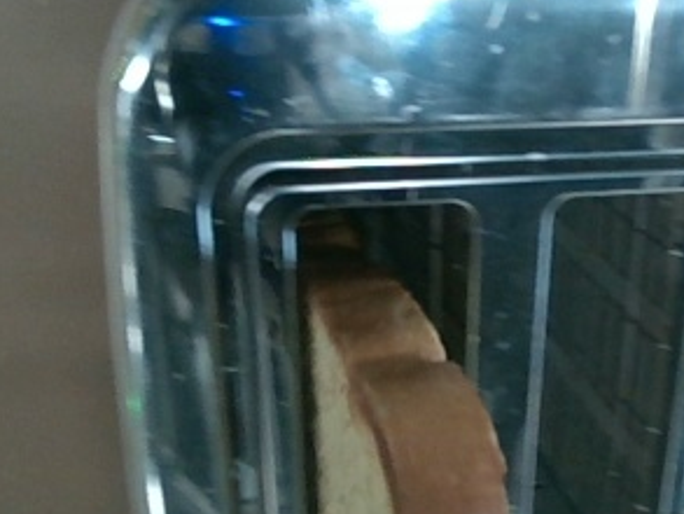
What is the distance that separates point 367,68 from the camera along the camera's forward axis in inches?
6.55

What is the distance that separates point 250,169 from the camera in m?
0.170

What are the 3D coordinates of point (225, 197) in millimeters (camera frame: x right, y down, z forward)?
(-20, -11, 171)

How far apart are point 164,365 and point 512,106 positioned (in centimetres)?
8.4

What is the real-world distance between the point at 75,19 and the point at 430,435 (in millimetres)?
241

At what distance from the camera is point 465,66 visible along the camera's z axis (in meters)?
0.168

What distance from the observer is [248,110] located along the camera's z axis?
0.166 metres

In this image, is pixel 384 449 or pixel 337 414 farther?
pixel 337 414

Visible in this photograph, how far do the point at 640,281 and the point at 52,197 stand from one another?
8.78 inches

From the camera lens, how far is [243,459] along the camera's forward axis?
193 mm

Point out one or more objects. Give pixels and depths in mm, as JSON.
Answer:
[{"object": "bread", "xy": [419, 440], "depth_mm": 142}, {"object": "toaster", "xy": [454, 1], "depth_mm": 165}]

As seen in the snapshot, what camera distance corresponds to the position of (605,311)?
0.797ft

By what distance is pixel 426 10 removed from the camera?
0.165 m

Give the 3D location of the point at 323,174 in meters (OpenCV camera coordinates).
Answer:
(-0.003, -0.015, 0.173)

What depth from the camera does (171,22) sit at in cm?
16.2

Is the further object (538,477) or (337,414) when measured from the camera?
(538,477)

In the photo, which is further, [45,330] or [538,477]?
[45,330]

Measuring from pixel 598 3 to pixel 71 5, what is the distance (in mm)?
216
